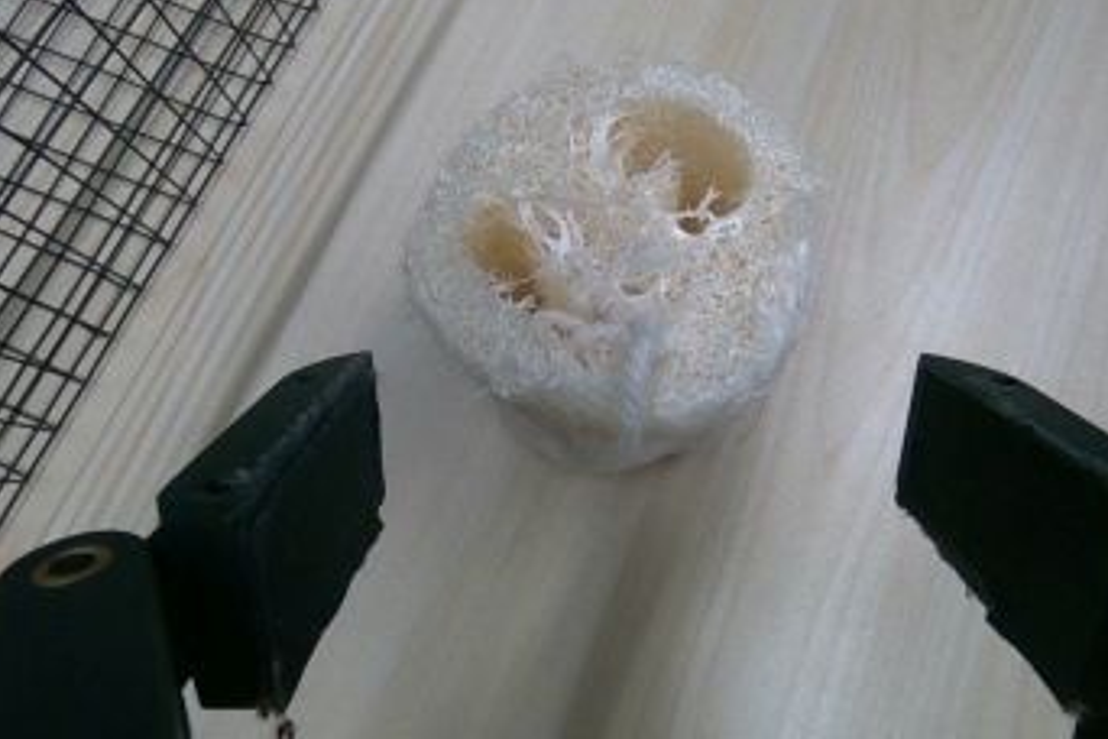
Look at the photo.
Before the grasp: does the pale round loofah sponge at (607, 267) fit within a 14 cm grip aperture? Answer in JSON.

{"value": true}

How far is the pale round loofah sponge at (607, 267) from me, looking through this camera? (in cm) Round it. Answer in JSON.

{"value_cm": 10}

